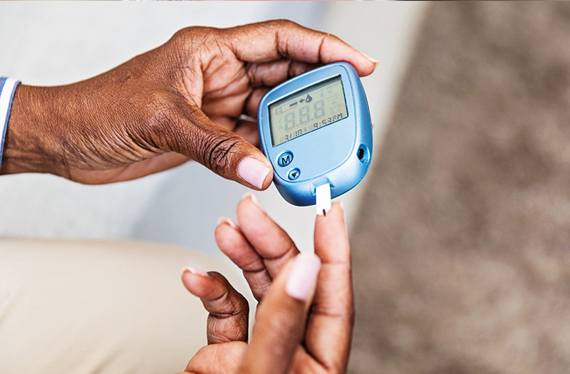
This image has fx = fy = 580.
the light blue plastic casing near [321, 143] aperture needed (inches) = 2.4
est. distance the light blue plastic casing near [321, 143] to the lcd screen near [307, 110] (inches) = 1.0
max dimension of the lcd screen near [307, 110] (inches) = 1.7
